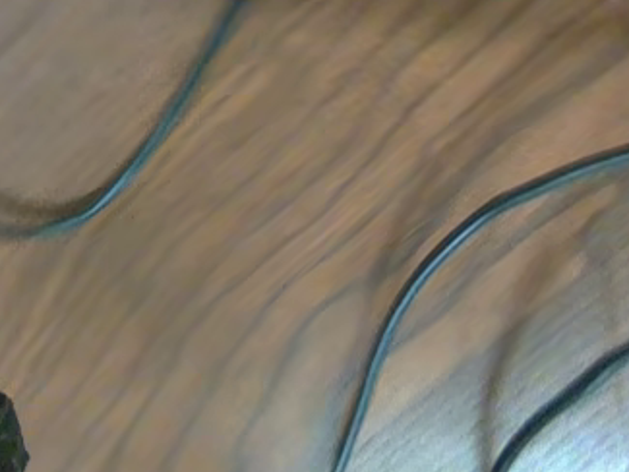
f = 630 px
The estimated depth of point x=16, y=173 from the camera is 244 mm.
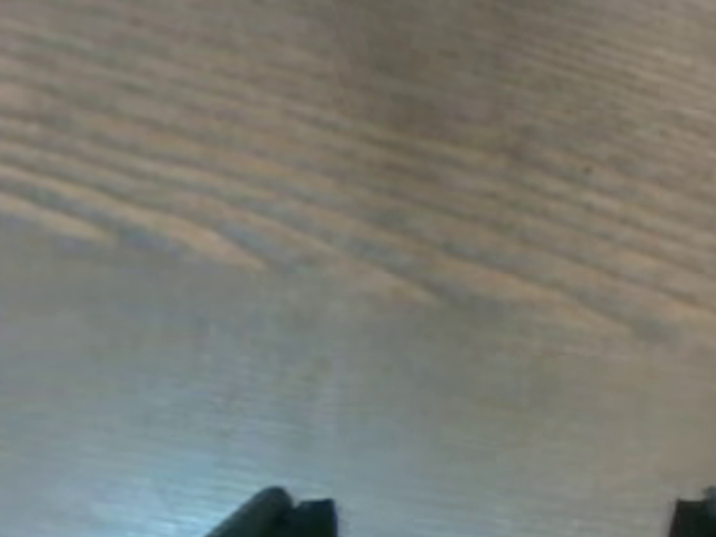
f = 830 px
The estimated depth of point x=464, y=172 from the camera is 361 mm.
